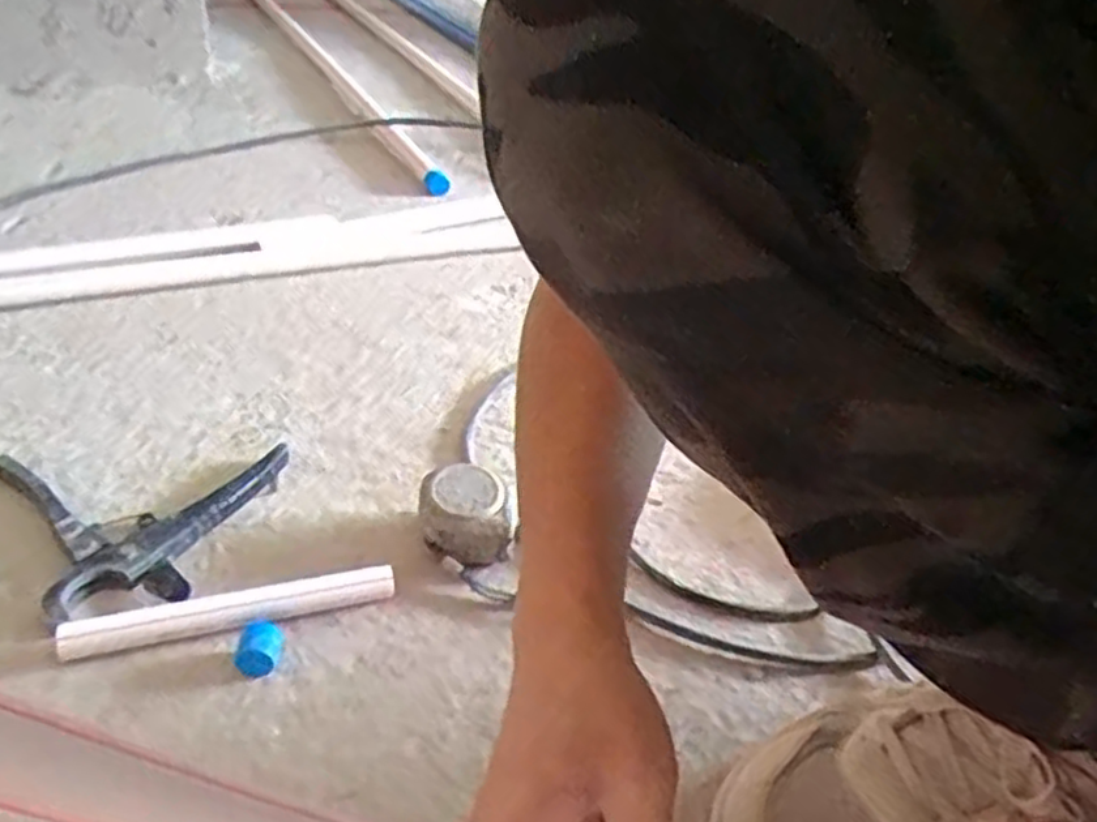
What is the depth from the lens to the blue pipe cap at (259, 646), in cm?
50.6
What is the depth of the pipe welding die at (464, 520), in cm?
59.9
